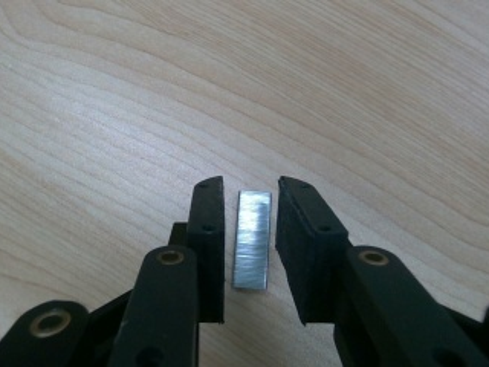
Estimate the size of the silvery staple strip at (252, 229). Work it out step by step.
Real size ≈ 3.5 cm
Edge pixels: (249, 287), (255, 191)
Size in pixels = √((255 − 249)² + (287 − 191)²) = 96 px
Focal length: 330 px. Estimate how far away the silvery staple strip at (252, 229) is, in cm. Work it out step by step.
Depth = focal length × real size ÷ size in pixels = 330 × 3.5 ÷ 96 = 12.0 cm
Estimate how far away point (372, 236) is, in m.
0.128
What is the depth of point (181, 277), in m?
0.064
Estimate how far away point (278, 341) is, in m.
0.118
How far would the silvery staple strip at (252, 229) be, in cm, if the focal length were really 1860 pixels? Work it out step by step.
Depth = focal length × real size ÷ size in pixels = 1860 × 3.5 ÷ 96 = 67.8 cm
